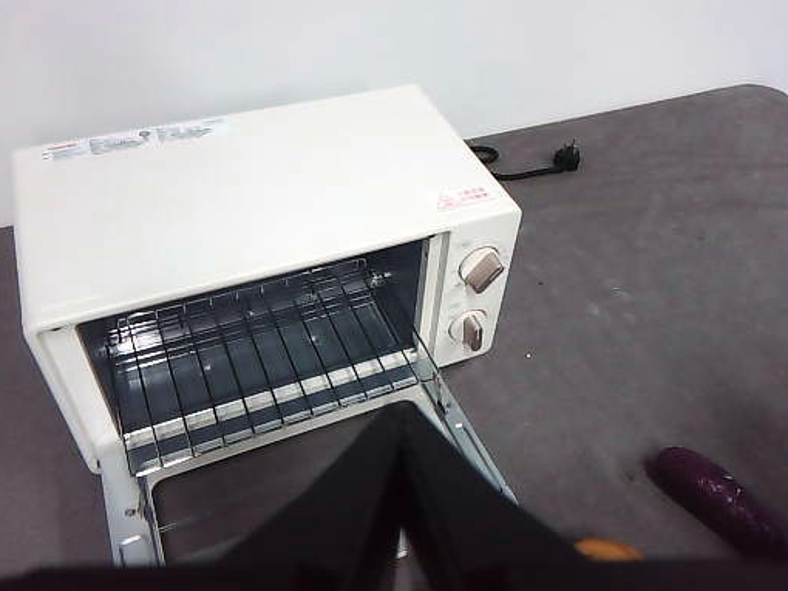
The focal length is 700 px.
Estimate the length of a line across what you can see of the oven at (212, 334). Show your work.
Physical size: about 35.3 cm
Edges: (41, 365), (503, 282)
Size in pixels = sqrt((503 - 41)^2 + (365 - 282)^2) = 469 px
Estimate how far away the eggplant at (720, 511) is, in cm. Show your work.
Physical size: about 4.2 cm
Edges: (709, 526), (741, 486)
Size in pixels = sqrt((741 - 709)^2 + (526 - 486)^2) = 51 px
Depth = focal length * physical size / size in pixels = 700 * 4.2 / 51 = 57.6 cm
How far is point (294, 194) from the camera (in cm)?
54.1
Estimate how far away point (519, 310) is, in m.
0.760
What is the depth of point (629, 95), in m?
1.069
